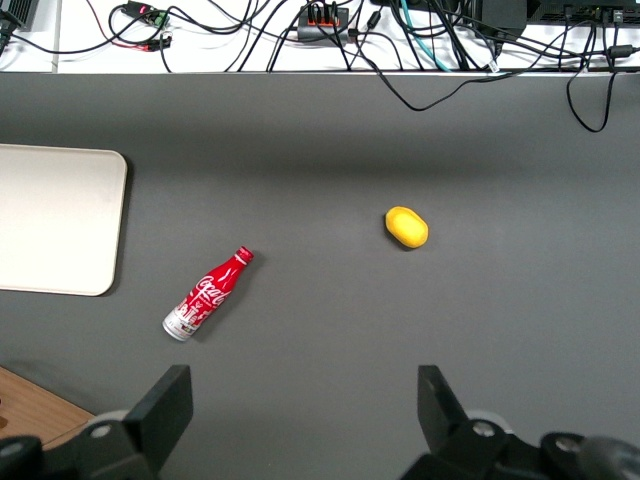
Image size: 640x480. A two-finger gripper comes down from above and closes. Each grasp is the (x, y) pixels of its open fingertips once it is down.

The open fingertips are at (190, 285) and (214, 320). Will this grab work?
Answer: Yes

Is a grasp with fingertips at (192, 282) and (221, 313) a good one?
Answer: Yes

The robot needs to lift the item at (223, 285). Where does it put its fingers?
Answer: [[198, 279], [226, 306]]

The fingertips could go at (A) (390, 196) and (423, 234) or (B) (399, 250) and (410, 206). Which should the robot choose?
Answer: B

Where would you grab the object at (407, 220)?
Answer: [[390, 241], [419, 214]]

